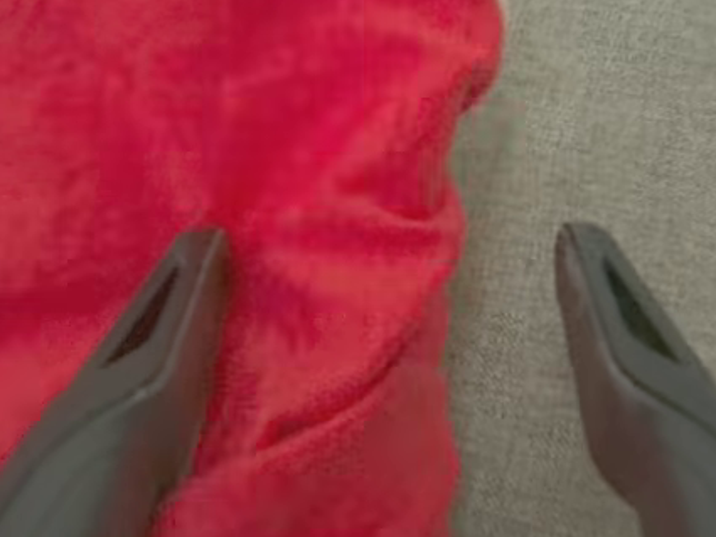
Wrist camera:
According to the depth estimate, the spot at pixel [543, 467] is 12 centimeters from the camera.
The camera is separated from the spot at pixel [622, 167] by 15 centimeters.
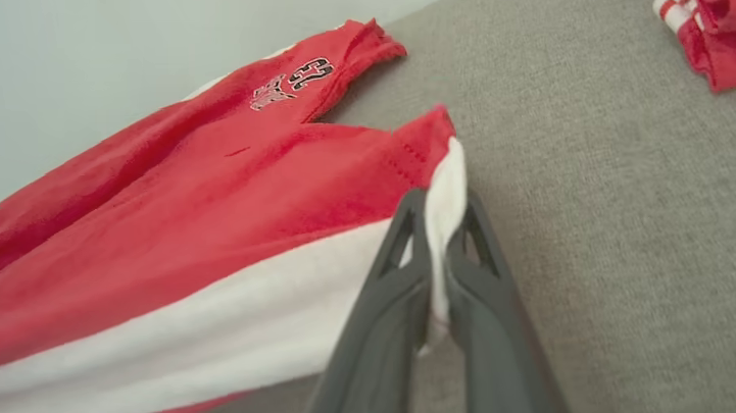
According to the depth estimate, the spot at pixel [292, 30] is 60 centimeters from the camera.
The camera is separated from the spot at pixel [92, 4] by 62 centimeters.
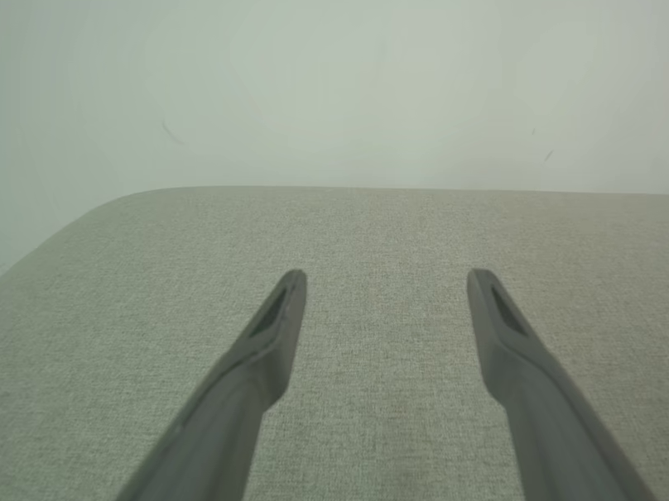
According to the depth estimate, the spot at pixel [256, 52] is 59 centimeters from the camera.
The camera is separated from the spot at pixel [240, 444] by 7 centimeters.
